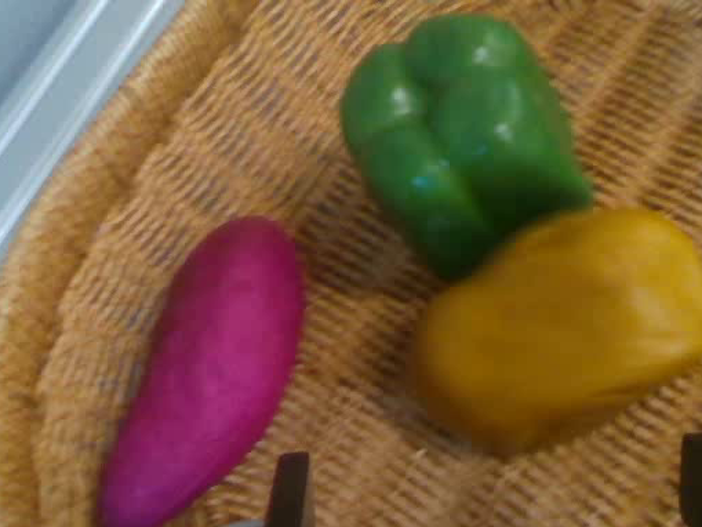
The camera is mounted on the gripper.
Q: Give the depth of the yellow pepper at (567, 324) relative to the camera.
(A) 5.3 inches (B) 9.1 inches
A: (B) 9.1 inches
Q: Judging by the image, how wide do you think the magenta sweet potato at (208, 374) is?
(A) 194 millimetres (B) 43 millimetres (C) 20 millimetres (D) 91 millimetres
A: (B) 43 millimetres
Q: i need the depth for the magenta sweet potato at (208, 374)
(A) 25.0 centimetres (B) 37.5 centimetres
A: (A) 25.0 centimetres
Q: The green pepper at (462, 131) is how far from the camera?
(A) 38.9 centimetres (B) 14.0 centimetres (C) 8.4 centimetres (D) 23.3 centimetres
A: (D) 23.3 centimetres
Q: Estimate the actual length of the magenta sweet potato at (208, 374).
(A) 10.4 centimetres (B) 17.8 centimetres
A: (A) 10.4 centimetres
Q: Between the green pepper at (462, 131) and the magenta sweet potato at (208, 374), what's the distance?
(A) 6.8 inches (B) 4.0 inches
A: (B) 4.0 inches
